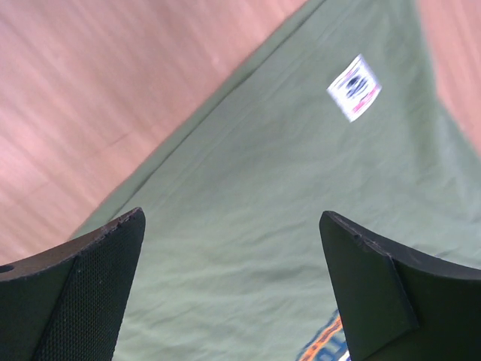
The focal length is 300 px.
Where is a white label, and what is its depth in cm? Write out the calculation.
Position in the image: (355, 90)
Endpoints: (339, 106), (372, 72)
Span in the image = sqrt((372 - 339)**2 + (106 - 72)**2) = 47 px
Real span ~ 4.4 cm
Depth = focal length * real span / span in the image = 300 * 4.4 / 47 = 28.1 cm
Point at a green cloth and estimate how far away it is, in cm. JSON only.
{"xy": [231, 286], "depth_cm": 27.0}
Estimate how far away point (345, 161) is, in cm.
27.7
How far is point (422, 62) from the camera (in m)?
0.279
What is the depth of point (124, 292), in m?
0.123
